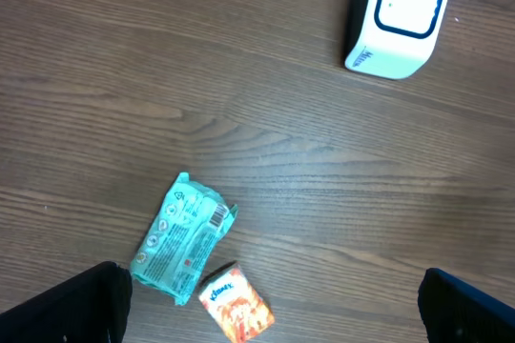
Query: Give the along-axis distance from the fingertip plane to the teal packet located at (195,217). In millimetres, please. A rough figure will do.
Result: 207 millimeters
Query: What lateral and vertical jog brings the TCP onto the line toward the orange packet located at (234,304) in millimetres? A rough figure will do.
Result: left 40 millimeters, then down 198 millimeters
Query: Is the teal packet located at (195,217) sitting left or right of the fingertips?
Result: left
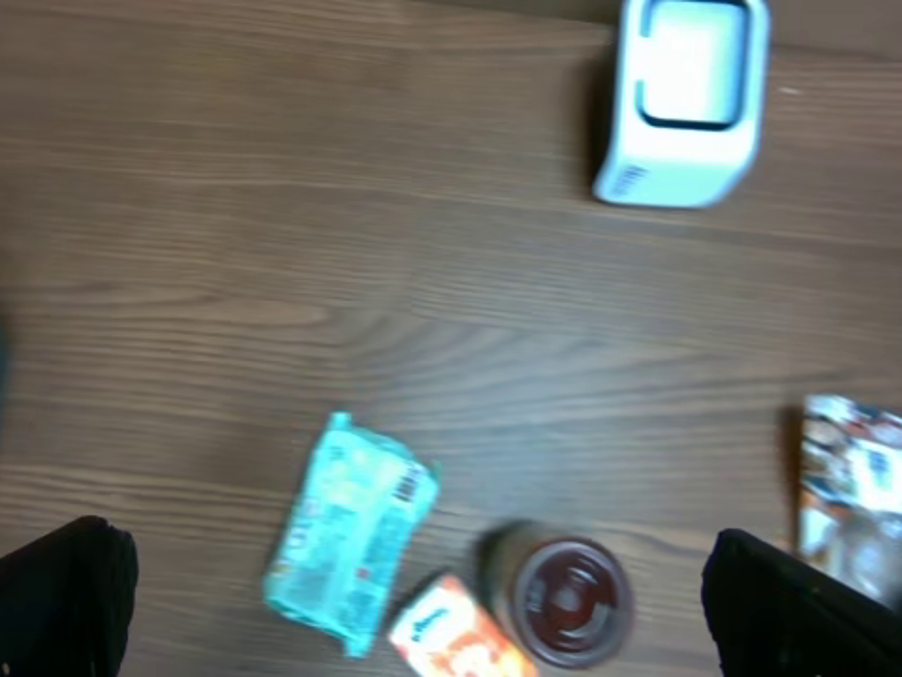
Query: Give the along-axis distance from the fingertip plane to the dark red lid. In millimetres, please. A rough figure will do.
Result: 145 millimeters
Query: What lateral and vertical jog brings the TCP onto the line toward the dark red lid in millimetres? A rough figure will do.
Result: right 79 millimeters, then down 177 millimeters
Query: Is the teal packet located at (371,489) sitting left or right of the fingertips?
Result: left
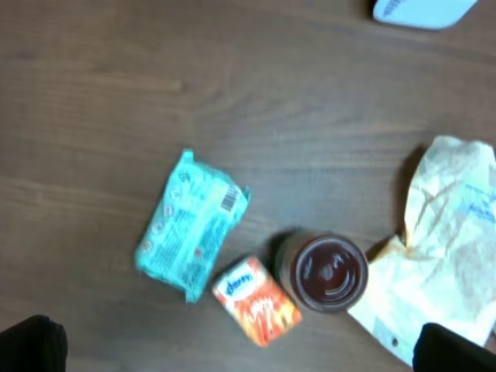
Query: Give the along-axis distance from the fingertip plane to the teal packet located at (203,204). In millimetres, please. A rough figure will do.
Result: 244 millimeters
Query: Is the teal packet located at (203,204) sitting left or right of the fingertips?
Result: left
